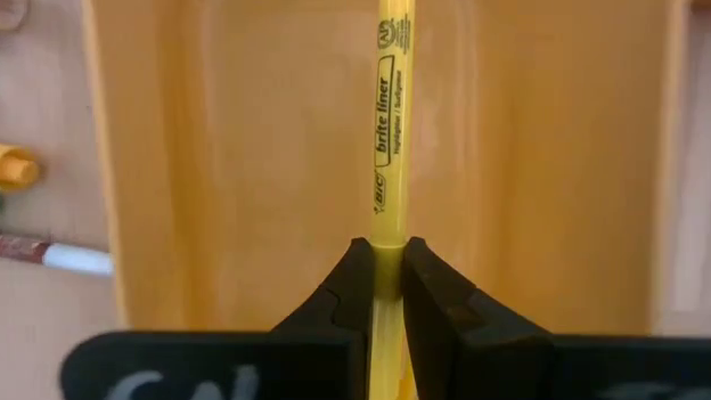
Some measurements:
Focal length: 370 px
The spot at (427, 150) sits 0.16 m from the camera.
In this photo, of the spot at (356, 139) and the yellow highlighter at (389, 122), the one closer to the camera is the yellow highlighter at (389, 122).
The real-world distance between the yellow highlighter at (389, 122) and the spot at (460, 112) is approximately 0.08 m.
